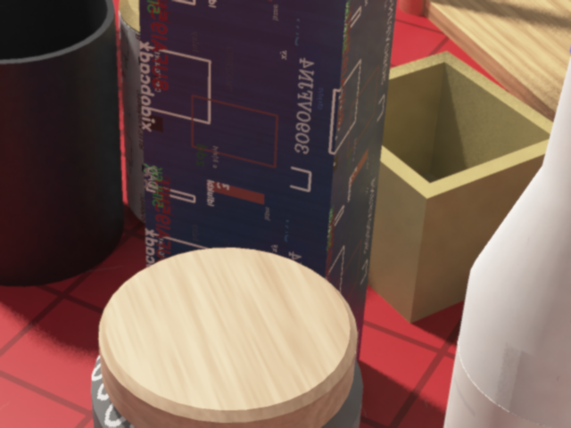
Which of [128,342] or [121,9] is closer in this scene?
[128,342]

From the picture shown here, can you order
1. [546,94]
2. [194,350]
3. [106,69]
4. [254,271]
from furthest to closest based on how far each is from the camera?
[546,94], [106,69], [254,271], [194,350]

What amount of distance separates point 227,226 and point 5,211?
14.1 centimetres

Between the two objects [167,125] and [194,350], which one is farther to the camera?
[167,125]

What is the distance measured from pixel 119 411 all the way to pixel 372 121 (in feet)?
0.559

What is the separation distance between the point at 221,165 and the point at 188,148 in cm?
1.2

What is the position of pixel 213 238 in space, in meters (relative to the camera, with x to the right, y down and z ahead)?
(-0.025, 0.009, 0.437)

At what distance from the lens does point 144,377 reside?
11.75 inches

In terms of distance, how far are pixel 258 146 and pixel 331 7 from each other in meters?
0.059

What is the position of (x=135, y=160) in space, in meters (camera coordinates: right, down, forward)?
(-0.069, -0.024, 0.575)

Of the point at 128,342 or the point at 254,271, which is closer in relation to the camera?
the point at 128,342

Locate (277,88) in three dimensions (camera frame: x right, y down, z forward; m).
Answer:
(-0.002, -0.039, 0.392)

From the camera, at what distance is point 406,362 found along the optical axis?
528 mm

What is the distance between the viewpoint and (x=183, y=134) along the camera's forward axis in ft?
1.363

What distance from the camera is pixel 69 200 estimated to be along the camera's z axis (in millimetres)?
539

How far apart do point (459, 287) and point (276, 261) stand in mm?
234

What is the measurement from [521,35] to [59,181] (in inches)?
12.98

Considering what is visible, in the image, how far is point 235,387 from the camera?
297 millimetres

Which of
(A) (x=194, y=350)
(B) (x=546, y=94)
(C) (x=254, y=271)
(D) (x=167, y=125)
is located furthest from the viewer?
(B) (x=546, y=94)

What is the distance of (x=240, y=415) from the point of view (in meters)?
0.291

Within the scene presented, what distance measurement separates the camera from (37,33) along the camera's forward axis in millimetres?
577

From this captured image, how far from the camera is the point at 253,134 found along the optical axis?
40.5 cm

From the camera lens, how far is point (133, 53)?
1.772 ft
